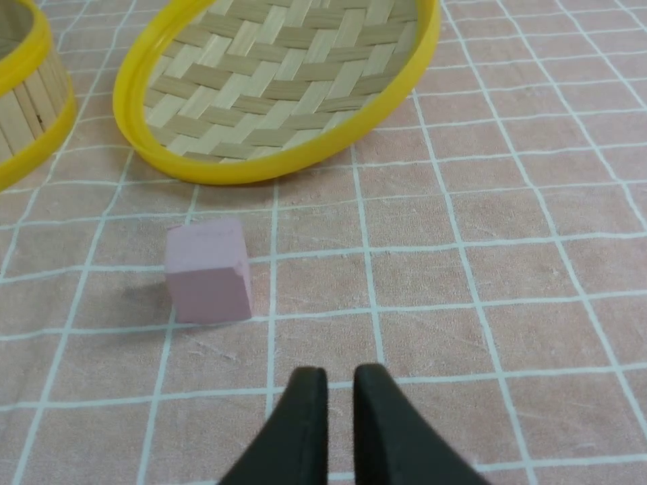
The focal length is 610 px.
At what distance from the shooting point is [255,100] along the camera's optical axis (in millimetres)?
417

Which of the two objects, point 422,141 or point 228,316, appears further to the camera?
point 422,141

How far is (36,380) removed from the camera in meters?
0.269

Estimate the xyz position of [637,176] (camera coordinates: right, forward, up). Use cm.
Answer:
(17.6, 34.9, 3.7)

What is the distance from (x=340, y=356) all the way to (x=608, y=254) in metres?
0.145

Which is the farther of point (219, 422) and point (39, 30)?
point (39, 30)

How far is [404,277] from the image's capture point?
0.990 ft

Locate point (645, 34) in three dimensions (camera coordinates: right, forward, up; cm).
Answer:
(24.7, 47.9, 16.0)

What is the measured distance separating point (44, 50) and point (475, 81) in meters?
0.295

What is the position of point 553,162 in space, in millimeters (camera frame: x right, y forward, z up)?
(135, 365, 47)

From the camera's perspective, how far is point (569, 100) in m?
0.416

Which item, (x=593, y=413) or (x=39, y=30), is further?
(x=39, y=30)

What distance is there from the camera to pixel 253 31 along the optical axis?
458mm

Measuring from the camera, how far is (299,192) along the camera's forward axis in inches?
14.12

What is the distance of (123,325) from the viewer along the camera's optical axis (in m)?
0.290

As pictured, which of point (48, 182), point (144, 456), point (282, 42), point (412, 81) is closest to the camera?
point (144, 456)

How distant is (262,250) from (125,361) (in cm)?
9.0

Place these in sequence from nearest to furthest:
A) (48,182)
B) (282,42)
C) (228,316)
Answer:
(228,316), (48,182), (282,42)

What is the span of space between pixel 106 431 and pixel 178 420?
1.15 inches

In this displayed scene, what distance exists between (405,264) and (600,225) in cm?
10.4

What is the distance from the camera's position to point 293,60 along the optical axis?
428 millimetres

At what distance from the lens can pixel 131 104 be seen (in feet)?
1.404

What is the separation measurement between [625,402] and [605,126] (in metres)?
0.206
